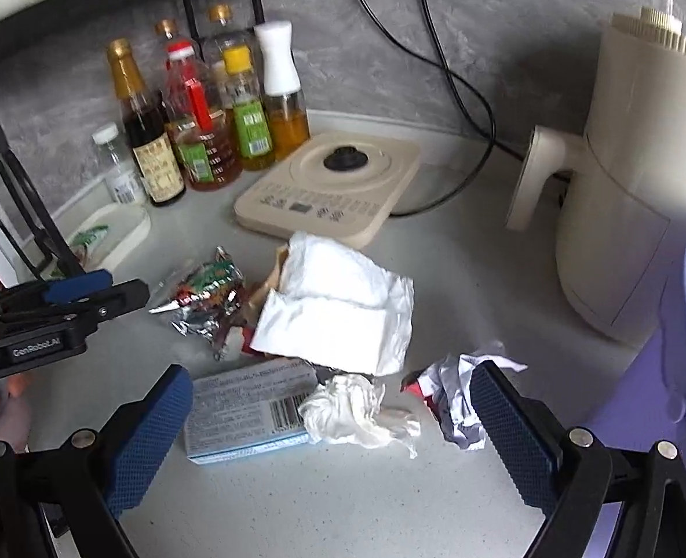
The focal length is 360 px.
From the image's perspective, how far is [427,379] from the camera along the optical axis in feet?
0.717

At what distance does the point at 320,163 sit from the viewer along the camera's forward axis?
439 mm

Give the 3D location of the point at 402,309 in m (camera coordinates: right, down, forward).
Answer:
(0.039, 0.020, 0.232)

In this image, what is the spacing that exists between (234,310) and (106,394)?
0.494ft

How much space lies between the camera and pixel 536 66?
1.023 feet

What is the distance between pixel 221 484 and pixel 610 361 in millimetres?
325

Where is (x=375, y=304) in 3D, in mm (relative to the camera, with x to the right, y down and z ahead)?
(21, 17, 231)

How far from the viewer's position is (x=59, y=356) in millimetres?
134

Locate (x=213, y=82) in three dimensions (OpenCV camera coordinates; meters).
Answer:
(-0.171, -0.261, 0.397)

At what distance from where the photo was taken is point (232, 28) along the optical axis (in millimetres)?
434

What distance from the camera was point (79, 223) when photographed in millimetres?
420

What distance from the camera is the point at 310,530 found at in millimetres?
186

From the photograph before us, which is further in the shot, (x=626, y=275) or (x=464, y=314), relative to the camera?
(x=464, y=314)

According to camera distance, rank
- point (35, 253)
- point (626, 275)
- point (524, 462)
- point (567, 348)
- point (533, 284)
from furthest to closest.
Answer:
point (35, 253) → point (533, 284) → point (567, 348) → point (626, 275) → point (524, 462)

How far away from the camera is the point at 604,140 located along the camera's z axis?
0.198 m

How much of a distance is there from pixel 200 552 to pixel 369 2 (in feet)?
1.896

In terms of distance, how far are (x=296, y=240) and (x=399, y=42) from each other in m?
0.331

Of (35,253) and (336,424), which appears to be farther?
(35,253)

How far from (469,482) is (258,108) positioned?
1.583ft

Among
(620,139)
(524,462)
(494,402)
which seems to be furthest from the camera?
(620,139)

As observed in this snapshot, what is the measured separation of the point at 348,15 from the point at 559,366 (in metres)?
0.467

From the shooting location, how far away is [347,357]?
8.71 inches
